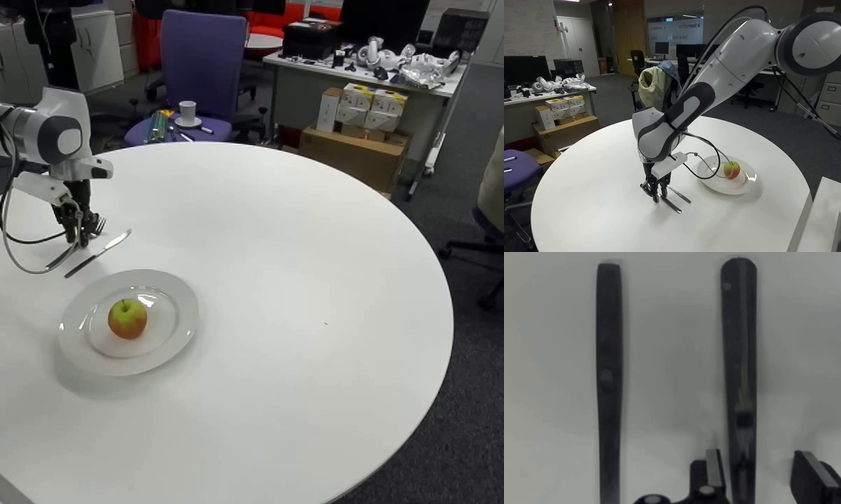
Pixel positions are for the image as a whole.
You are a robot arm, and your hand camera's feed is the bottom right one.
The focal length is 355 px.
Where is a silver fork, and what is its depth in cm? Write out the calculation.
Location: (740, 365)
Edges: (725, 388), (756, 388)
Size in the image = 756 - 725 = 31 px
Actual size ≈ 1.4 cm
Depth = focal length × actual size / size in the image = 355 × 1.4 / 31 = 16.0 cm
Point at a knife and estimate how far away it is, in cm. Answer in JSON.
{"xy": [609, 389], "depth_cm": 16.1}
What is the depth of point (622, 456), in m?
0.166
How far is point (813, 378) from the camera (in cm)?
16.2
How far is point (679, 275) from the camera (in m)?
0.155
